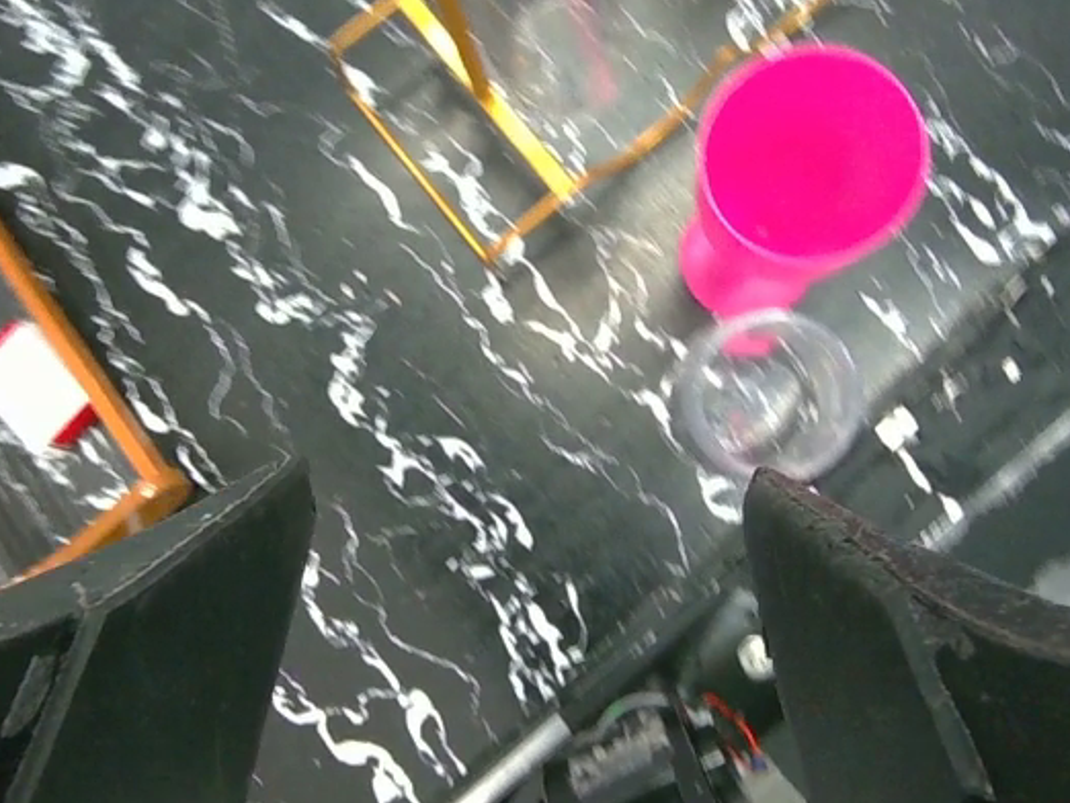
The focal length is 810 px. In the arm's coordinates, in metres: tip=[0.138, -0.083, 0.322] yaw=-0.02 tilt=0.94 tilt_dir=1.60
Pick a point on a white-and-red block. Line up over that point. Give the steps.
White-and-red block: pixel (21, 377)
Spot straight below the gripper: (566, 450)
Error right in the picture ≈ -0.327 m
Error up in the picture ≈ 0.040 m
Picture right, in the arm's axes = (cos(yaw), sin(yaw)) = (cos(-0.02), sin(-0.02)) = (1.000, -0.020)
Picture up, in the arm's axes = (-sin(yaw), cos(yaw)) = (0.020, 1.000)
Move = error right · picture right + error up · picture up = -0.327 · (1.000, -0.020) + 0.040 · (0.020, 1.000) = (-0.326, 0.047) m
New position = tip + move = (0.138, -0.083) + (-0.326, 0.047) = (-0.188, -0.036) m
Distance to move = √((-0.326)² + 0.047²) = 0.329 m
Lined up before moving (within 0.02 m)? 0.329 ≥ 0.02, so no
